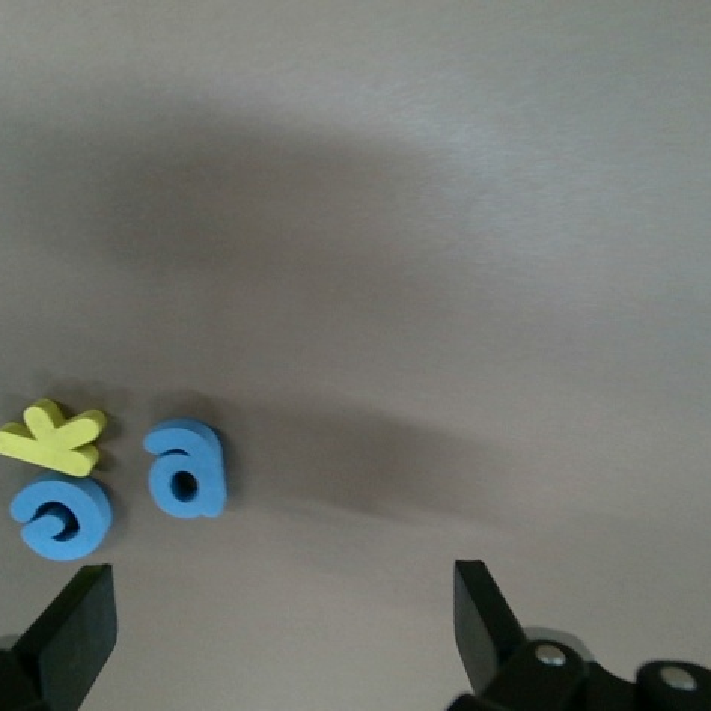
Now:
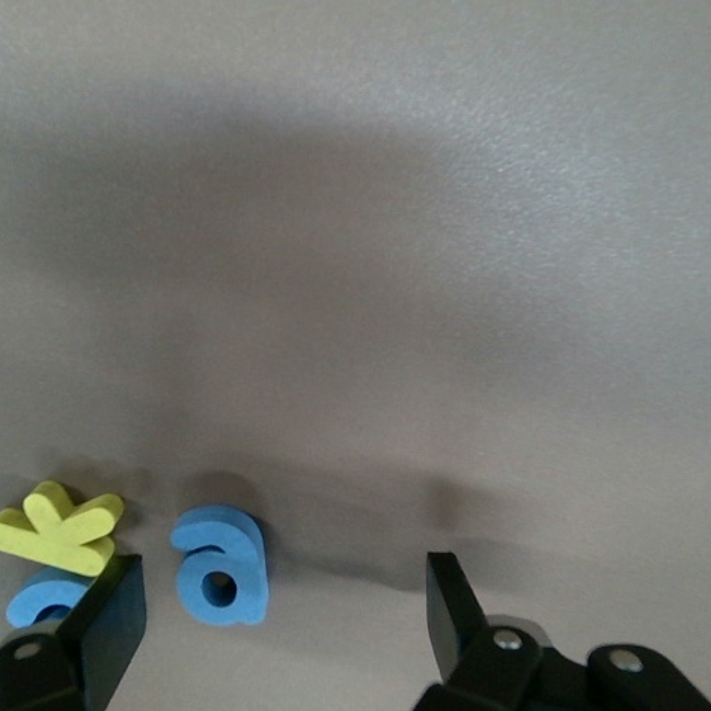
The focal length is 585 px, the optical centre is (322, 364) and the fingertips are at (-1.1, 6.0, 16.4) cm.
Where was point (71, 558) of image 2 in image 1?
[63, 460]
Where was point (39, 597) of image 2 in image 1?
[37, 495]
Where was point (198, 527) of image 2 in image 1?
[166, 433]
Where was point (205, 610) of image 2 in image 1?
[172, 504]
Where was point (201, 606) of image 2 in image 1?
[168, 500]
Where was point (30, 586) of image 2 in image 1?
[30, 486]
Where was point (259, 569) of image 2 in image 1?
[218, 470]
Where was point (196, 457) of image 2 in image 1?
[171, 380]
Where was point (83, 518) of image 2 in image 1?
[73, 427]
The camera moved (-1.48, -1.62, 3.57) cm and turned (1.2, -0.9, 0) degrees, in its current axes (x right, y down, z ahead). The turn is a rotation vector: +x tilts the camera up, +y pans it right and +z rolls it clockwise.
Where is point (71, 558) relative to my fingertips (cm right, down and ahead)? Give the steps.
Match in image 1: (63, 460)
Lens distortion: small
Without the rotation = (63, 460) rotated by (-1.2, 0.9, 0) degrees = (73, 472)
Shift in y = 472 - 558 = -86 px
Pixels from centre = 472 - 364 = 108 px
Depth = (focal length * move down - pixels from centre * move ahead) / shift = (585 * (-1.62) - 108 * 3.57) / (-86) = (-947.7 - 385.56) / (-86) = -1333.26 / (-86) = 15.5 cm
Right of the camera = (x - centre x) * depth / focal length = (71 - 322) * 15.5 / 585 = -6.7 cm
Down from the camera = (y - centre y) * depth / focal length = (558 - 364) * 15.5 / 585 = 5.1 cm
From the fingertips = (right, down, depth) - fingertips = (-6.7, 5.1, 15.5) - (-1.1, 6.0, 16.4) = (-5.6, -0.9, -0.9) cm
Would the fingertips close on that exact spot? no
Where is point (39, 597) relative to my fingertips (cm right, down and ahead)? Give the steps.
Match in image 1: (37, 495)
Lens distortion: small
Without the rotation = (37, 495) rotated by (-1.2, 0.9, 0) degrees = (47, 507)
Shift in y = 507 - 597 = -90 px
Pixels from centre = 507 - 364 = 143 px
Depth = (focal length * move down - pixels from centre * move ahead) / shift = (585 * (-1.62) - 143 * 3.57) / (-90) = (-947.7 - 510.51) / (-90) = -1458.21 / (-90) = 16.2 cm
Right of the camera = (x - centre x) * depth / focal length = (39 - 322) * 16.2 / 585 = -7.8 cm
Down from the camera = (y - centre y) * depth / focal length = (597 - 364) * 16.2 / 585 = 6.5 cm
From the fingertips = (right, down, depth) - fingertips = (-7.8, 6.5, 16.2) - (-1.1, 6.0, 16.4) = (-6.7, 0.5, -0.2) cm
Would the fingertips close on that exact spot? no
